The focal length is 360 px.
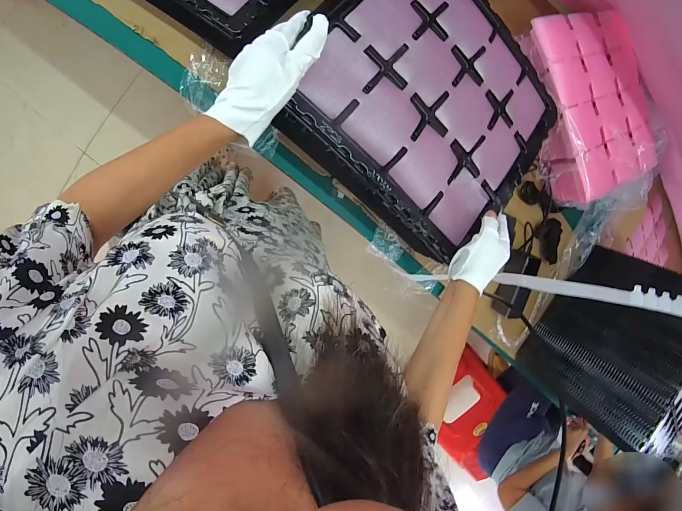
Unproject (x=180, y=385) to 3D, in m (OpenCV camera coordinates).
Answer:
(-0.072, 0.060, 0.146)

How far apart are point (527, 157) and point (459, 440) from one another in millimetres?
1162

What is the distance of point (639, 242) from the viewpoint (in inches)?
34.50

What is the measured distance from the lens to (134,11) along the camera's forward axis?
0.406 m

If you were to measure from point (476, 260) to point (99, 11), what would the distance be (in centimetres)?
68.6

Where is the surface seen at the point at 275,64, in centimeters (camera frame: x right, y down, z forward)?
(-5.7, -17.6, 29.6)

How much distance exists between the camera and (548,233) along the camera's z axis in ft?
2.252

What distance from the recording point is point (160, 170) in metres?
0.291

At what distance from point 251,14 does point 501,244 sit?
1.420 ft

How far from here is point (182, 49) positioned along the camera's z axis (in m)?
0.444

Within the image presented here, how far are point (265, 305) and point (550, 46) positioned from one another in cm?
63.0

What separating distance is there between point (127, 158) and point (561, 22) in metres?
0.733

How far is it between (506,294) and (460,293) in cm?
31.2

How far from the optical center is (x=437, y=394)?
402mm

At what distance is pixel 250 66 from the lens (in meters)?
0.301

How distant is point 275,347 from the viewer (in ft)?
0.700

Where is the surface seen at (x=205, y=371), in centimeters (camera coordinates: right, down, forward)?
(-6.7, 5.9, 16.6)

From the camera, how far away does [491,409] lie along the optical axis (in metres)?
1.282
